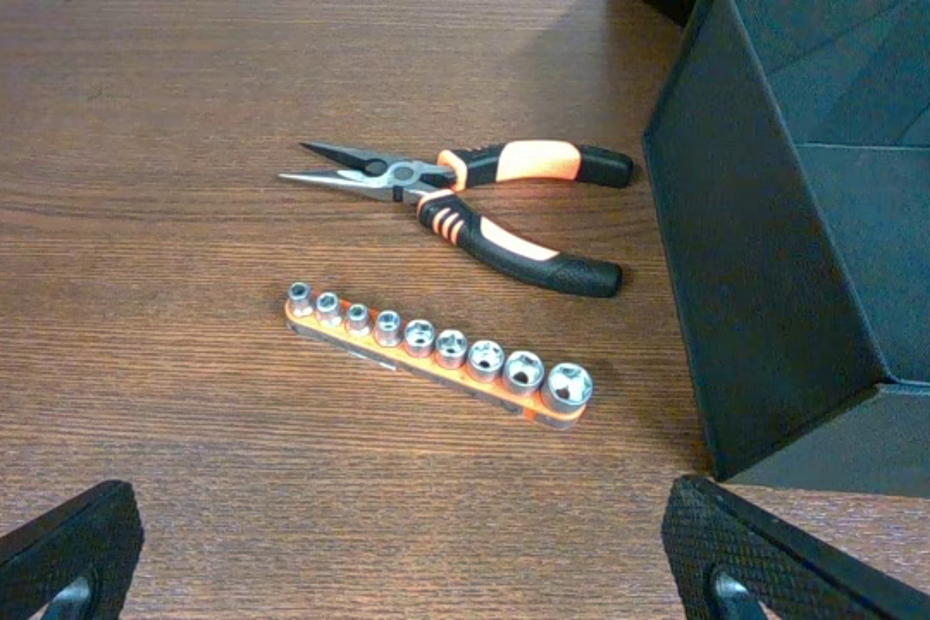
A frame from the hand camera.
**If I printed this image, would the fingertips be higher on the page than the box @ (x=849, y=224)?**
no

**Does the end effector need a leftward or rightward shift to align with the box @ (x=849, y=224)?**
right

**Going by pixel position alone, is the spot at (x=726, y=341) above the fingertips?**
yes

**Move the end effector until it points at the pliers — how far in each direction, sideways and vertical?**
0.8 centimetres to the left, 1.3 centimetres up

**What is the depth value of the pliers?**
26.2 centimetres

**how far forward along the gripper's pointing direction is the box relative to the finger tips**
17.5 centimetres

